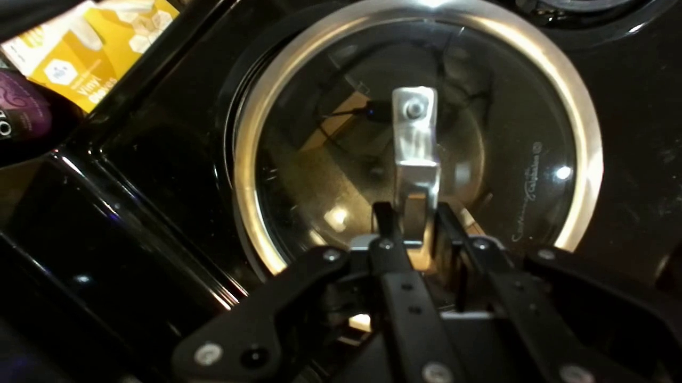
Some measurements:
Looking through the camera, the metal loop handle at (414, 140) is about 15.7 cm away.
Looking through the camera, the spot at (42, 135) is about 32.4 cm away.
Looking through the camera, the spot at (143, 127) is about 32.7 cm away.
